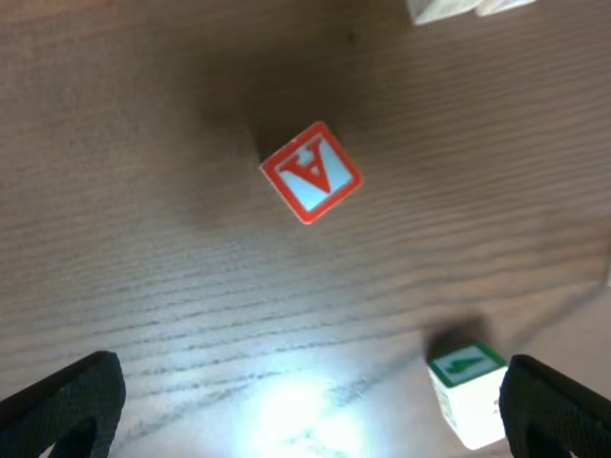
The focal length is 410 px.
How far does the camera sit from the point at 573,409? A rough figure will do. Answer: 7 centimeters
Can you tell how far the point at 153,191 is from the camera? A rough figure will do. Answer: 18 centimeters
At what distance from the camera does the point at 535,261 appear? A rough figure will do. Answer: 21 centimeters
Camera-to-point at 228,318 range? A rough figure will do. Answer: 19 centimeters
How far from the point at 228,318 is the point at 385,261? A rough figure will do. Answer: 8 centimeters
